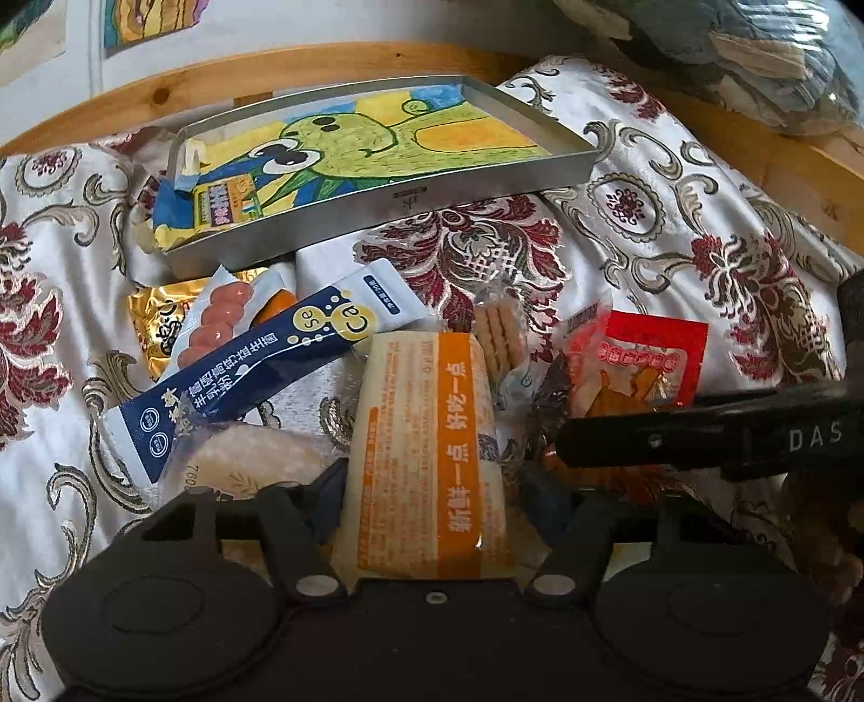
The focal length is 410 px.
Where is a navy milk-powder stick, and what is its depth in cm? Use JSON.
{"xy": [259, 372], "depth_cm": 17.1}
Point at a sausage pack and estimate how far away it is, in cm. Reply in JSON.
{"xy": [216, 318], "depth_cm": 20.2}
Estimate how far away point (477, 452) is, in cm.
13.5
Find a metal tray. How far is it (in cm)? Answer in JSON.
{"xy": [378, 216], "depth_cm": 25.5}
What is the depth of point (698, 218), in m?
0.276
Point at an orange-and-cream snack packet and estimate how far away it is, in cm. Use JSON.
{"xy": [426, 459], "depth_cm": 13.5}
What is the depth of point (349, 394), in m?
0.193
